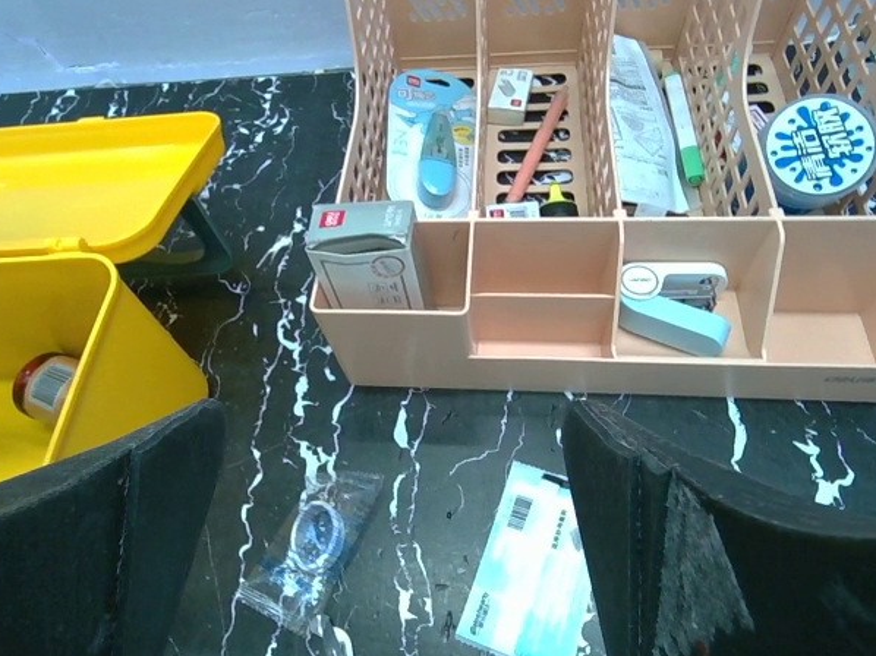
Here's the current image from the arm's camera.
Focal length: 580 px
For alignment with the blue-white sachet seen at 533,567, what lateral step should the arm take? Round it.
7 cm right

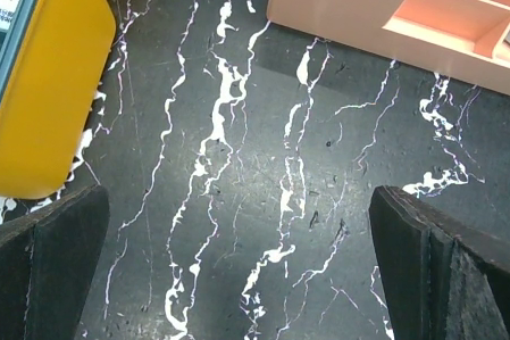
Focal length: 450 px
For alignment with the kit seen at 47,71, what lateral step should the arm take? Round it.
10 cm left

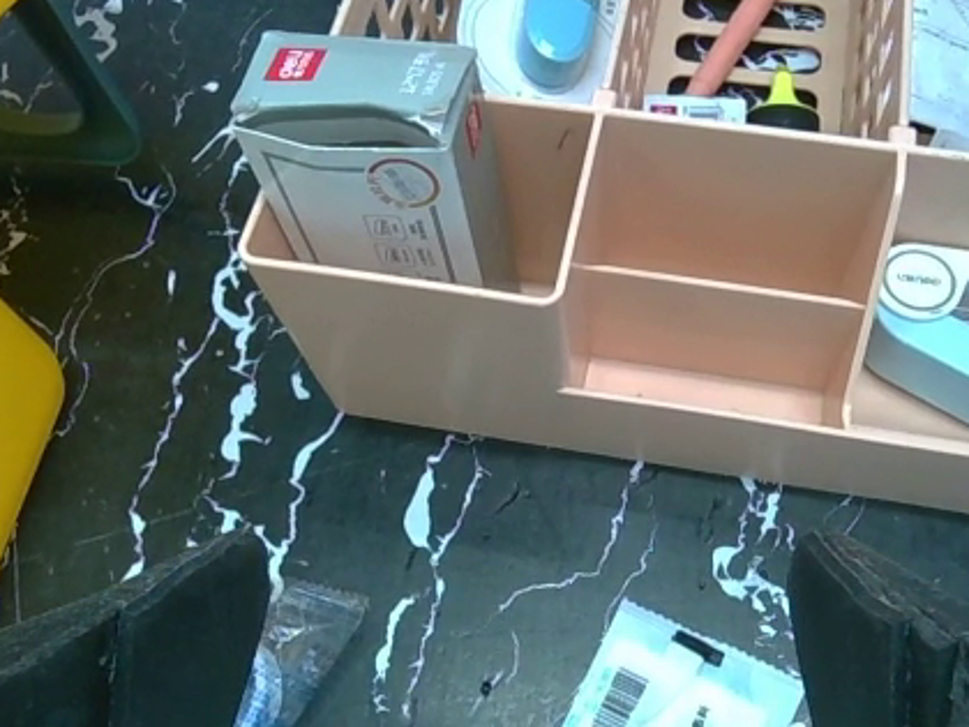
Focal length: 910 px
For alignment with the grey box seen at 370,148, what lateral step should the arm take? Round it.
4 cm left

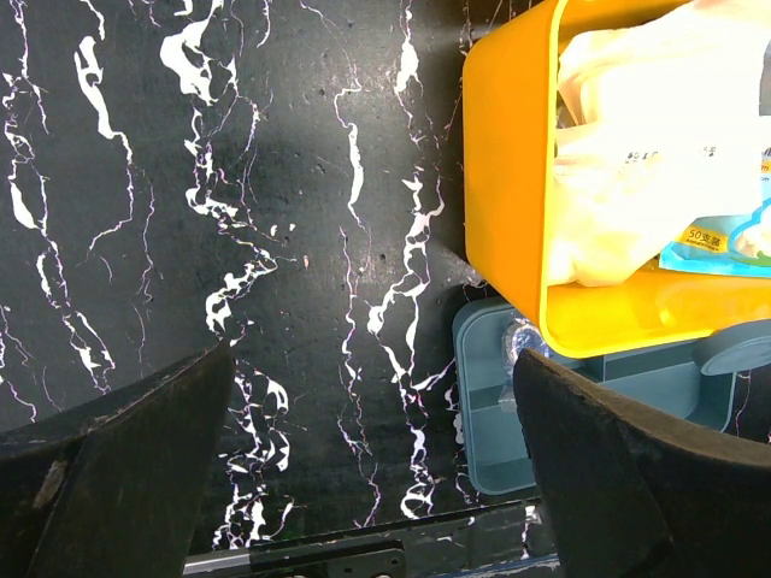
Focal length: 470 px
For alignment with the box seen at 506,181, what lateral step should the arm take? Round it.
6 cm right

